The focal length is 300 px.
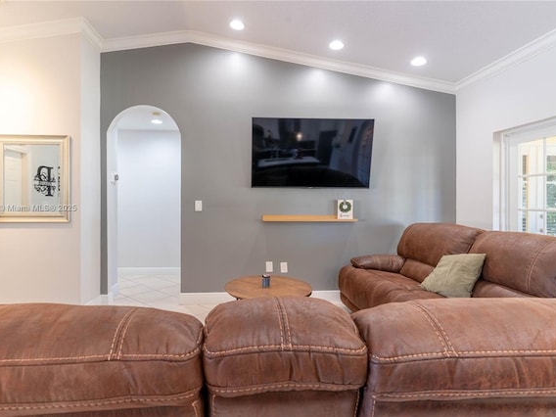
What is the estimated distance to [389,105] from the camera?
3849 millimetres

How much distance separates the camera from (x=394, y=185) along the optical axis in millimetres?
3875

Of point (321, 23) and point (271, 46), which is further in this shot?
point (271, 46)

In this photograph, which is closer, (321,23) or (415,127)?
(321,23)

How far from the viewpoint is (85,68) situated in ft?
10.0

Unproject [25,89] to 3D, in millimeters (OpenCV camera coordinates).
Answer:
(-2566, -1209, 2897)

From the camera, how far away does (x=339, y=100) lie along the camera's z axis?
3750 millimetres

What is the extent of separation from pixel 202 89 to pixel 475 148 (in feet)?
11.1

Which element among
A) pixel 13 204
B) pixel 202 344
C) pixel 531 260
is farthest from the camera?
pixel 13 204

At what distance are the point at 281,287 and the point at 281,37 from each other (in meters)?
2.66

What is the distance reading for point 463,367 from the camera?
638mm

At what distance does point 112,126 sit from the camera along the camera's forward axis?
135 inches

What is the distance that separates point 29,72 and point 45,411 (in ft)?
11.8

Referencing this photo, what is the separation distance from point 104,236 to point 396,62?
3994mm

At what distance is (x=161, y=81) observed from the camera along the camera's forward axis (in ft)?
11.4

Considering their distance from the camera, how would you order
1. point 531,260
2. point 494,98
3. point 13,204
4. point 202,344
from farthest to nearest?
1. point 494,98
2. point 13,204
3. point 531,260
4. point 202,344

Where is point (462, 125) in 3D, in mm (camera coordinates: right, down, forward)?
(2345, -1054, 3898)

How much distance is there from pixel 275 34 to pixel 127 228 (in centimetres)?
373

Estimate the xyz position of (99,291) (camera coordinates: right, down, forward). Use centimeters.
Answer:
(-209, 97, 336)

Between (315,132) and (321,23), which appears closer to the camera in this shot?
(321,23)

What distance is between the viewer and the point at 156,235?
4938mm

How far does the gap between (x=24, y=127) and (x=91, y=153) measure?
624mm

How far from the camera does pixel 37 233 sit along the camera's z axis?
2923 mm
